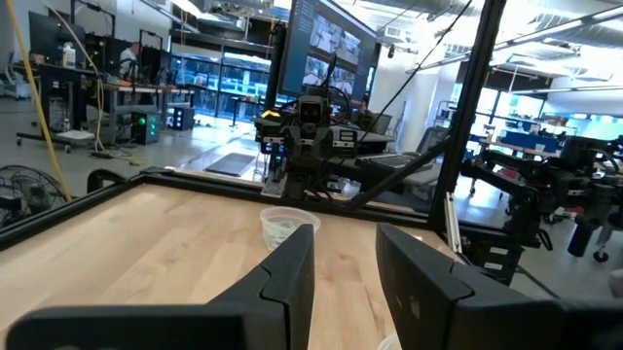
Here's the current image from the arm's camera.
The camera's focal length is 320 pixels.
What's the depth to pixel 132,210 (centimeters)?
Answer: 58.2
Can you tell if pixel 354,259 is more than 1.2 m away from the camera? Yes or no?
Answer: no
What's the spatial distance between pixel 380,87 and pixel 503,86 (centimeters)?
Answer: 183.8
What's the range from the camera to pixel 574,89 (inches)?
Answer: 170.9
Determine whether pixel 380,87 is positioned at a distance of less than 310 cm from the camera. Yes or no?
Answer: no
